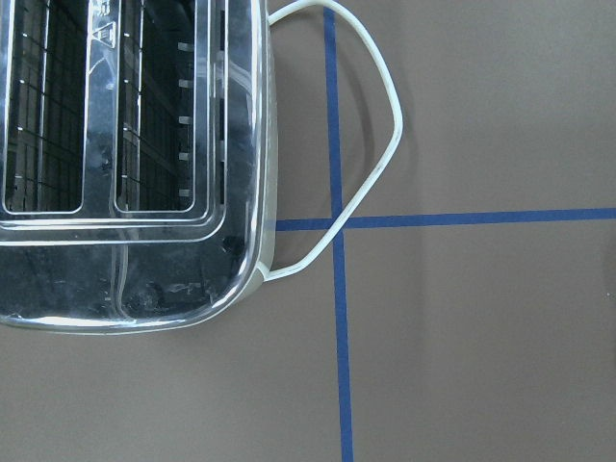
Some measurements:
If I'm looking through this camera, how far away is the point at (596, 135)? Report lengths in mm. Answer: 413
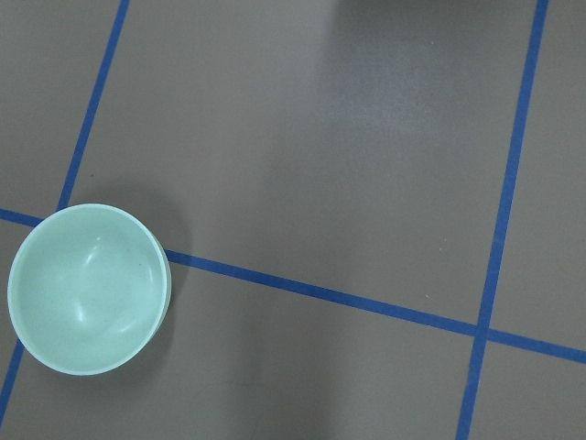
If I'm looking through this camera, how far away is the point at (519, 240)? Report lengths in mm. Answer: 366
